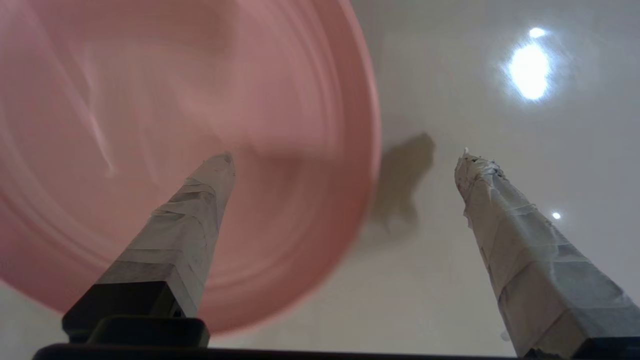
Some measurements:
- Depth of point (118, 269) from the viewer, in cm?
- Approx. 7.5 centimeters.
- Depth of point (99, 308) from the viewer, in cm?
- Approx. 6.5 centimeters.
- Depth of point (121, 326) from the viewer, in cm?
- Approx. 5.9 centimeters.
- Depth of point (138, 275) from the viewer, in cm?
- Approx. 7.3 centimeters.
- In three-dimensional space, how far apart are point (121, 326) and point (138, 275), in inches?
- Approx. 0.6 inches.
